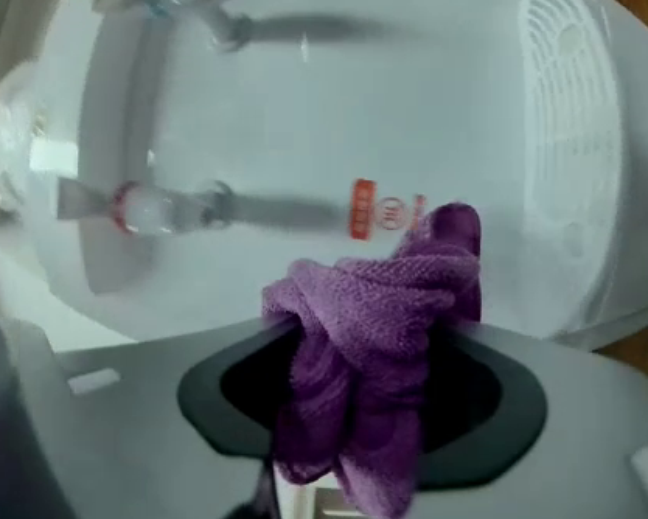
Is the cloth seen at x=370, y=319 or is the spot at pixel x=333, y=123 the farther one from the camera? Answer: The spot at pixel x=333, y=123.
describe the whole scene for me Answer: A purple cloth is bunched up at the gripper, in front of a white appliance that looks like a water dispenser. The appliance has two taps, one with a red ring, and a slotted tray on the right side of the view. There is also red printed marking on its white panel.
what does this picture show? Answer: A gripper with a purple cloth in front of what looks like a white water dispenser with two taps.
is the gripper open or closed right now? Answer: The jaws are mostly hidden, but it looks closed on a purple cloth.
